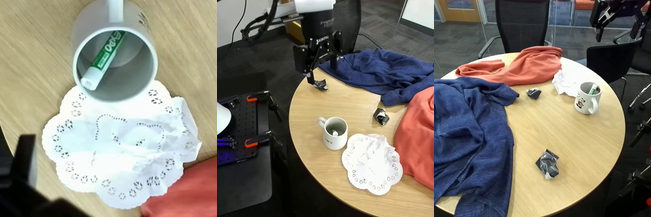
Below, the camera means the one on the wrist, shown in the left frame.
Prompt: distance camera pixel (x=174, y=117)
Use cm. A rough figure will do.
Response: Looks like 50 centimeters.

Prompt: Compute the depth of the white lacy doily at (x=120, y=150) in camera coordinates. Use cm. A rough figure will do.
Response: About 53 centimeters from the camera.

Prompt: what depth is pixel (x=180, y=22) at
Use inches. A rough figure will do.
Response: Close to 18 inches.

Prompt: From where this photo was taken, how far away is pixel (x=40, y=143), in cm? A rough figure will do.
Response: 54 centimeters from the camera.

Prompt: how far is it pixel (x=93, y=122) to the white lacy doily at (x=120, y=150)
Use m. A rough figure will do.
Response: Looks like 0.06 meters.

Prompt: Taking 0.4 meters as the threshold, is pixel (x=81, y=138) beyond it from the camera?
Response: Yes.

